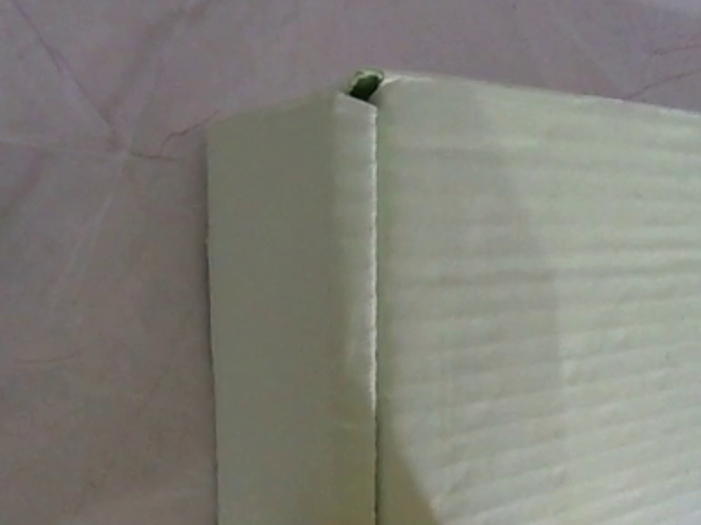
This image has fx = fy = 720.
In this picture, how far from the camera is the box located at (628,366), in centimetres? 10.4 centimeters
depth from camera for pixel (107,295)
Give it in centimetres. 10.6 centimeters
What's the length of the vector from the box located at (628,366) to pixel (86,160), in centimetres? 8.4 centimeters
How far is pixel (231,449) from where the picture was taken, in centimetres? 10.8 centimeters
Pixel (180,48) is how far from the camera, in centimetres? 10.9 centimeters
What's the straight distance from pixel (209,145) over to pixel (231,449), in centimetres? 4.5 centimeters
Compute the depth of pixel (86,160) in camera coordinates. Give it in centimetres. 10.4 centimeters
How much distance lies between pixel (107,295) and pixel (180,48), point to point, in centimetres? 3.7 centimeters
